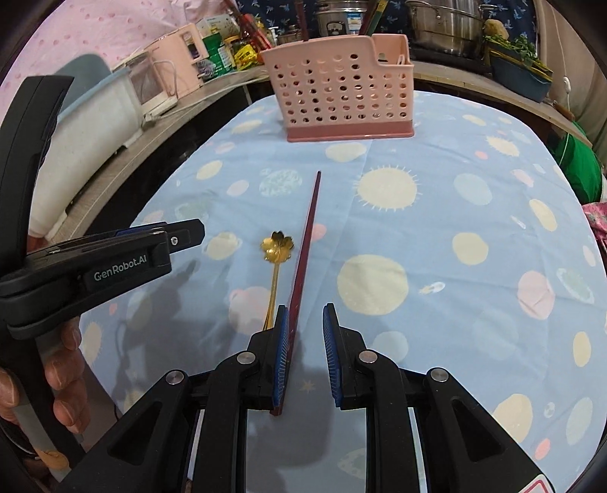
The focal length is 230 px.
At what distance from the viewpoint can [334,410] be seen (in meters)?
0.127

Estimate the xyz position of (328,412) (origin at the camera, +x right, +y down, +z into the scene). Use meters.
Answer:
(0.015, 0.102, 0.126)

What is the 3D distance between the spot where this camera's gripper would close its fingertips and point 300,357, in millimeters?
42

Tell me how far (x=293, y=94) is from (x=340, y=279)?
9.62 inches

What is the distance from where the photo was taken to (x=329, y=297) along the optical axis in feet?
0.570

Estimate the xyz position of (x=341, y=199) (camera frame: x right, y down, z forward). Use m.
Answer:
(0.036, -0.055, 0.228)

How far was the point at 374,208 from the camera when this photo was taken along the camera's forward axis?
213 mm

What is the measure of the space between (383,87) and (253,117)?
298 millimetres

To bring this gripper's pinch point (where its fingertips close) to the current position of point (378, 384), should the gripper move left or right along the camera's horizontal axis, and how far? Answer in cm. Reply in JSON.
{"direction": "right", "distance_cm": 2.2}

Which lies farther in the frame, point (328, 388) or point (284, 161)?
point (284, 161)

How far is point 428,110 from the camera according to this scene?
0.317 m

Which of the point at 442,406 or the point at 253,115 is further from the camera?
the point at 253,115

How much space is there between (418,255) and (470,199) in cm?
9.7

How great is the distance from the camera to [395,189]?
22.0cm

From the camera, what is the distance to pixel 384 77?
21.3cm

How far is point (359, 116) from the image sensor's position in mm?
270

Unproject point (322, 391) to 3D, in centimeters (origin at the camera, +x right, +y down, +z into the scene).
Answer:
(1.1, 9.0, 13.6)

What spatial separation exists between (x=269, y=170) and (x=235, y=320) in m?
0.194

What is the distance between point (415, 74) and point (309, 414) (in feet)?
2.182

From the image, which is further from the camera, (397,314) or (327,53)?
(327,53)

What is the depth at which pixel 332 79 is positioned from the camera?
0.740ft

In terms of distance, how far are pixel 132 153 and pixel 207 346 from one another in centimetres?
40.7

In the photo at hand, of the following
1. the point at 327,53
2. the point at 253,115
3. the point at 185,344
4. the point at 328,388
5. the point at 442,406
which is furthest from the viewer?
the point at 253,115

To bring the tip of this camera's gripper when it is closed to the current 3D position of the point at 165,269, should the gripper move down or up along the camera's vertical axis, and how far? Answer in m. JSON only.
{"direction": "up", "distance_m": 0.029}

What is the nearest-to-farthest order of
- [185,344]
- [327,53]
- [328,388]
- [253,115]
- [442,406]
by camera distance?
[442,406]
[328,388]
[185,344]
[327,53]
[253,115]

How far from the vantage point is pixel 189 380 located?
0.214 ft

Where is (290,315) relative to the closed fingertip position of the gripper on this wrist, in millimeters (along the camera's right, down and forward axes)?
(-12, 9, 42)
